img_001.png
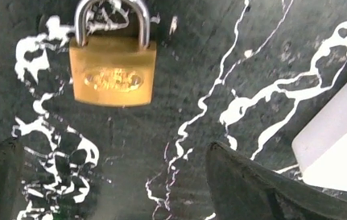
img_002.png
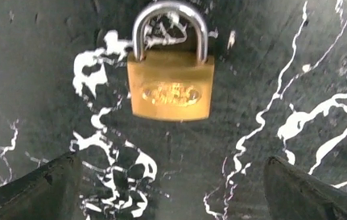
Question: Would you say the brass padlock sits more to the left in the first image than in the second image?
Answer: yes

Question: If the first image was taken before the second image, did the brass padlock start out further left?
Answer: yes

